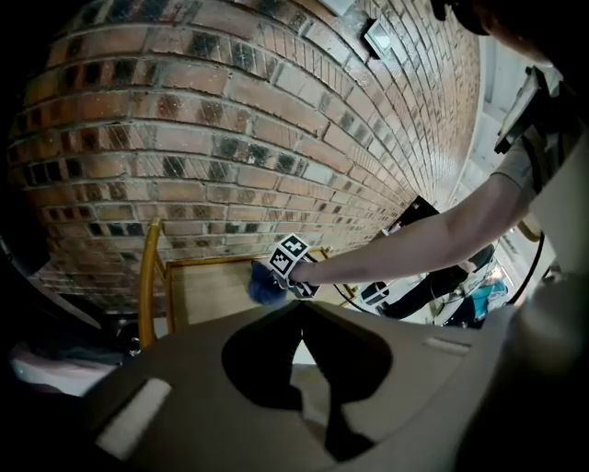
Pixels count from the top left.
Input: For the surface at (310, 135) and the surface at (316, 165), whose distance to the camera is larger?
Output: surface at (316, 165)
Input: Need depth of the surface at (248, 185) from the camera. I need it in cm.
Output: 34.5
Input: the depth at the surface at (420, 177)? I need it in cm.
Output: 83.1
Input: Is the surface at (343, 150) less than 22 cm out from the lens? True or false?
Output: false
Input: Find the distance between the surface at (186, 289) and the camera. I need it in cm.
Output: 30.6
Input: Say the depth of the surface at (220, 123). I need it in cm.
Output: 20.7
